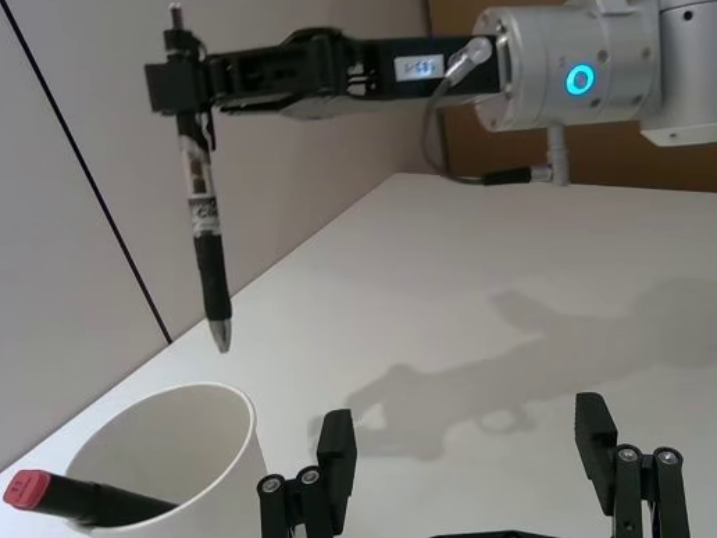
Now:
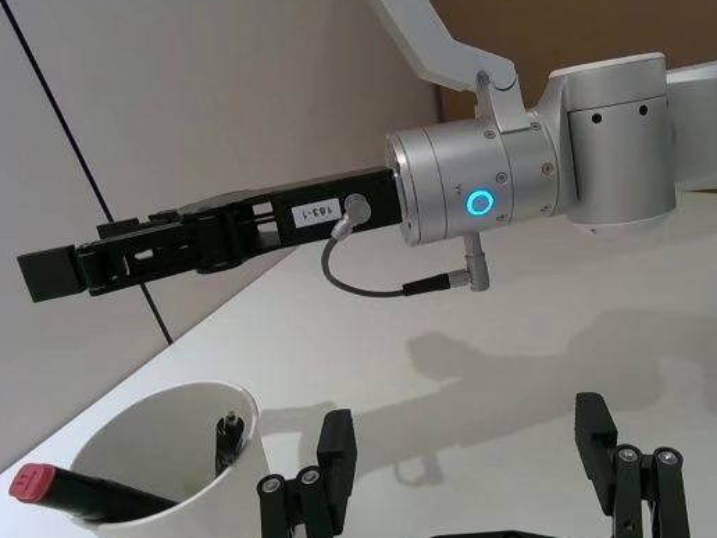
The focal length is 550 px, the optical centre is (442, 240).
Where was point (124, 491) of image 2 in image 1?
[121, 495]
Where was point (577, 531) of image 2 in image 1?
[577, 531]
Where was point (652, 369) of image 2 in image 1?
[652, 369]
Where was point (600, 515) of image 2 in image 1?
[601, 515]
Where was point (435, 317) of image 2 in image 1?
[435, 318]
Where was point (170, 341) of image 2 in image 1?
[169, 340]
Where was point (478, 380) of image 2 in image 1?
[478, 381]
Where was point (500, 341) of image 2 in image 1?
[500, 341]
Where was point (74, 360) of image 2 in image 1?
[71, 362]
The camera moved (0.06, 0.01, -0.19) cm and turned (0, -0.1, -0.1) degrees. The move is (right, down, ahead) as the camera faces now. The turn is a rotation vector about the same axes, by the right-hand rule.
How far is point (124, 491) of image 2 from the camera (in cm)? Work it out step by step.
In image 1: (121, 495)
Lens distortion: small
With the camera's turn undone = (121, 495) rotated by (0, 0.1, 0.1) degrees = (122, 494)
Disparity in y = 494 − 491 = 3 px, too small to triangulate
Estimated depth ≈ 23.9 cm
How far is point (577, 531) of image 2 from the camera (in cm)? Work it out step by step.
In image 1: (577, 531)
Lens distortion: small
With the camera's turn undone = (577, 531) rotated by (0, 0.1, 0.1) degrees = (578, 531)
Disparity in x = 578 − 577 = 1 px, too small to triangulate
Estimated depth ≈ 31.3 cm
